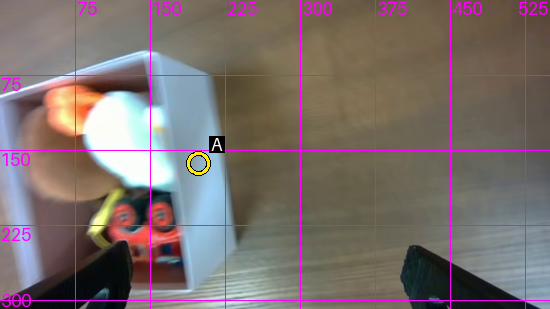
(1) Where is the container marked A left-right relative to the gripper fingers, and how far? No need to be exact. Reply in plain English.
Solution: The side-to-side move that centers the gripper on the container marked A is 0.07 m to the left.
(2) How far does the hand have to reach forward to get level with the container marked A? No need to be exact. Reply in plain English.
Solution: Ignoring sideways offset, the container marked A is ahead of the fingertips along the gripper's axis by 0.15 m.
